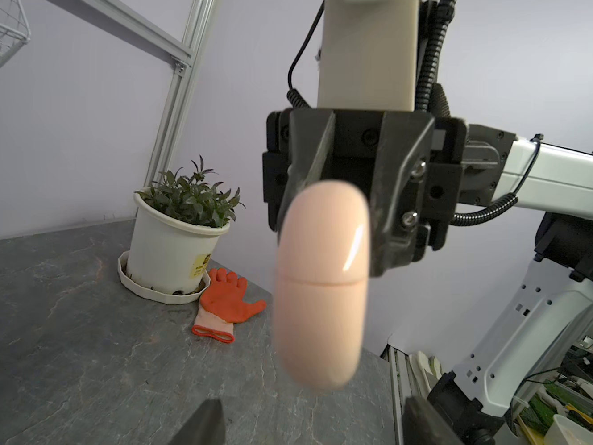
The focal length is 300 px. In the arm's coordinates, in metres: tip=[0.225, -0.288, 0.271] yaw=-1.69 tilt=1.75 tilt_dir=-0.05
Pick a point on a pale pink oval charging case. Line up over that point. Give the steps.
Pale pink oval charging case: at (324, 246)
Going straight down, the gripper lands at: (305, 419)
Error right in the image ≈ -0.019 m (as if seen from straight overhead; perspective puts the point's pixel right of the landing spot)
Error up in the image ≈ -0.020 m (as if seen from straight overhead; perspective puts the point's pixel above the landing spot)
Image right, in the arm's axes = (cos(yaw), sin(yaw)) = (cos(-1.69), sin(-1.69)) = (-0.119, -0.993)
Image up, in the arm's axes = (-sin(yaw), cos(yaw)) = (0.993, -0.119)
Move = error right × image right + error up × image up = -0.019 × (-0.119, -0.993) + (-0.020) × (0.993, -0.119) = (-0.018, 0.021) m
Target = tip + move = (0.225, -0.288) + (-0.018, 0.021) = (0.207, -0.267) m
Distance to move = √((-0.018)² + 0.021²) = 0.028 m
Already lined up (within 0.02 m)? 0.028 ≥ 0.02, so no
